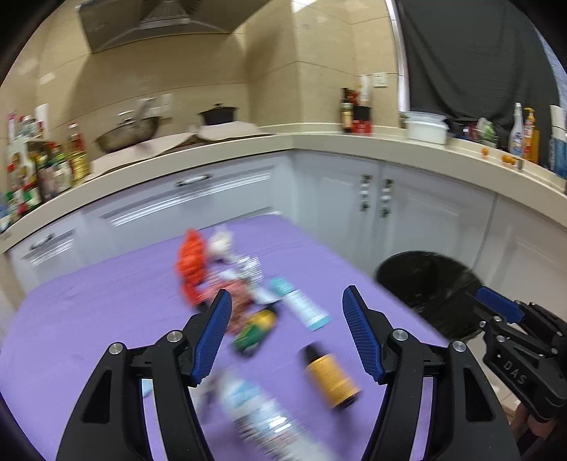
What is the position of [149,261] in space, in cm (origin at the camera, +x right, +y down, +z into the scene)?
(-27.1, 4.5, 36.6)

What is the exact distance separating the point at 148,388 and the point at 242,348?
0.116m

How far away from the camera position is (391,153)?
0.497 m

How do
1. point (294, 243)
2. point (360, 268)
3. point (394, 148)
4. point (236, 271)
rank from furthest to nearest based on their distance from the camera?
point (360, 268)
point (394, 148)
point (294, 243)
point (236, 271)

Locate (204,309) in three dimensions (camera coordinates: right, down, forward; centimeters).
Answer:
(-9.8, 8.4, 23.7)

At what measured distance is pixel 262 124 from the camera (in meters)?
1.133

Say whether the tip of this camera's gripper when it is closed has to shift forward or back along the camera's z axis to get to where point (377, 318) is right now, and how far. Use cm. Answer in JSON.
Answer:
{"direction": "back", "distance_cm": 4.6}

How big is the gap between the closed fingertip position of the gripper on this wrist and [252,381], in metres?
0.116

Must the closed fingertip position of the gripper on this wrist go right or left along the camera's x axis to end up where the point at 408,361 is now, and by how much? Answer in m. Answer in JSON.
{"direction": "right", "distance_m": 0.043}

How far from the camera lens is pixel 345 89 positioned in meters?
0.843

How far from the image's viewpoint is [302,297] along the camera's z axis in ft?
0.837

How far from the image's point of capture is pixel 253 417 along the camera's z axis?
12.7cm

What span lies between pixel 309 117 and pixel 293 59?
312mm

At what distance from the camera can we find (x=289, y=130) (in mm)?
955

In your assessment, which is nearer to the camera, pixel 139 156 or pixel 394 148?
pixel 394 148

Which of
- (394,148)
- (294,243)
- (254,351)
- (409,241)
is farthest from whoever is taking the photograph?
(409,241)

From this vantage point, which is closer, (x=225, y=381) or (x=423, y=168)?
(x=225, y=381)

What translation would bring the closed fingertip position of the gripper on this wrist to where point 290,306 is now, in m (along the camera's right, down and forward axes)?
(0.005, 0.048, 0.127)

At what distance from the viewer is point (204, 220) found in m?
0.725

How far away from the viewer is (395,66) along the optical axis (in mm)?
759

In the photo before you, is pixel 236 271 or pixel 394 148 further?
pixel 394 148

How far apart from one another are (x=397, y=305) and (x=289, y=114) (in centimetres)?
97.8

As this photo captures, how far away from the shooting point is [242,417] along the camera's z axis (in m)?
0.130

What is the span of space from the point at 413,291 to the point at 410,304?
4.0 cm

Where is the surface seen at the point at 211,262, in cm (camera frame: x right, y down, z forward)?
(-12.8, 4.1, 35.2)

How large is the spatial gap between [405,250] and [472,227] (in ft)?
0.757

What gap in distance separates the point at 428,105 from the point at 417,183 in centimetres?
71.7
